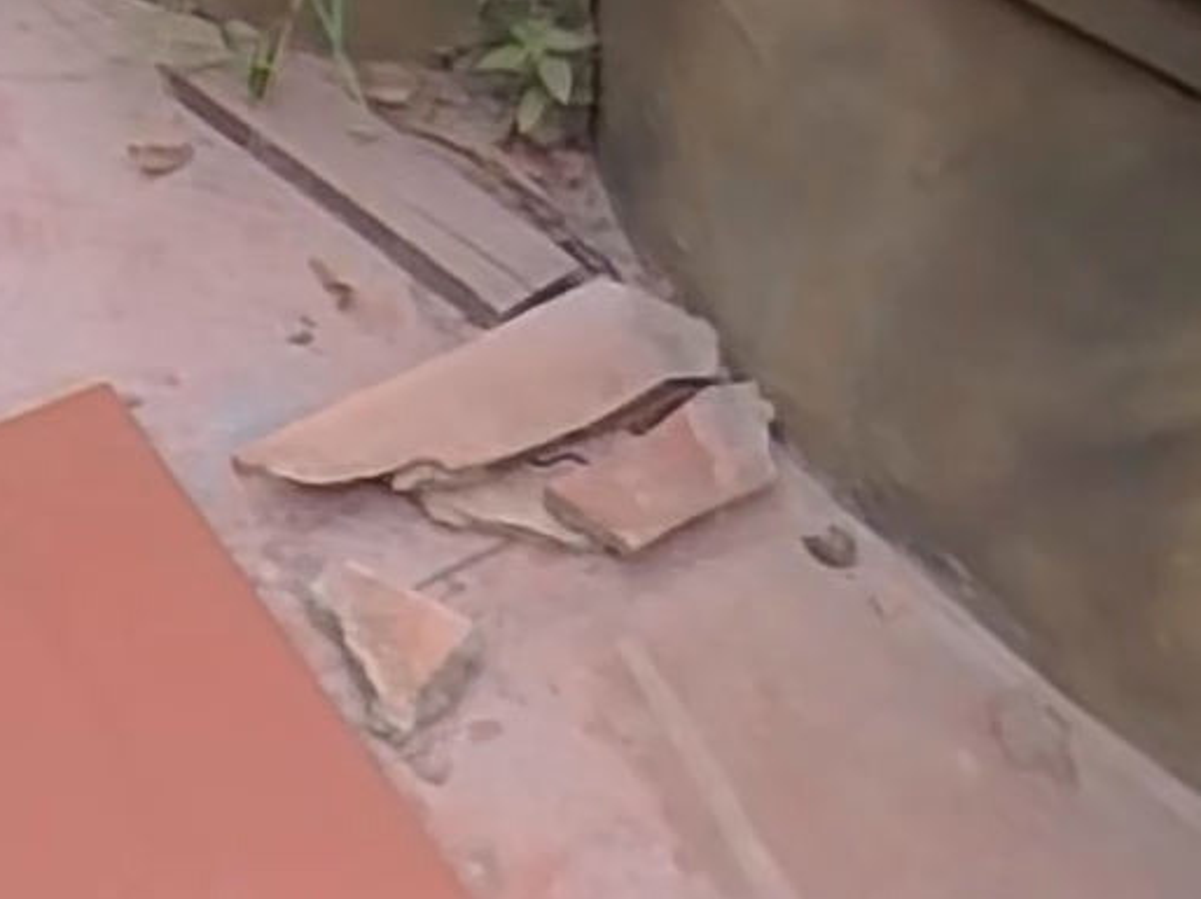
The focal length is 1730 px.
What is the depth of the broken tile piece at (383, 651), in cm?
66.0
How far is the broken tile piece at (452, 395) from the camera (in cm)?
73.2
